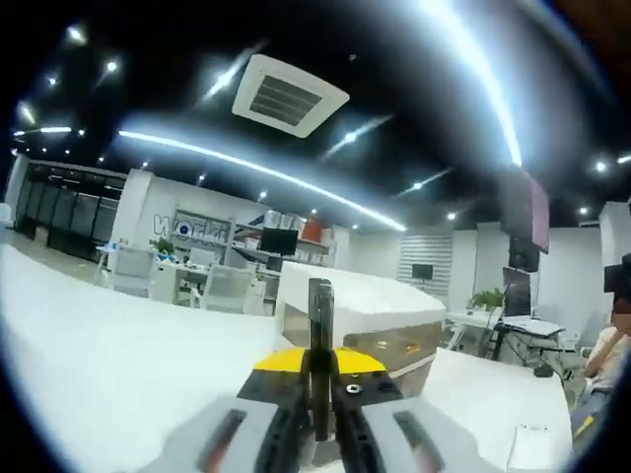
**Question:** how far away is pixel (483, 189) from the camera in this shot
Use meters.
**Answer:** Estimated at 2.70 m.

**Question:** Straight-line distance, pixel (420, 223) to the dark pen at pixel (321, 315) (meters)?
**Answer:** Close to 5.40 m.

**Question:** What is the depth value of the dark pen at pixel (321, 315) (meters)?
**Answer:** About 0.11 m.

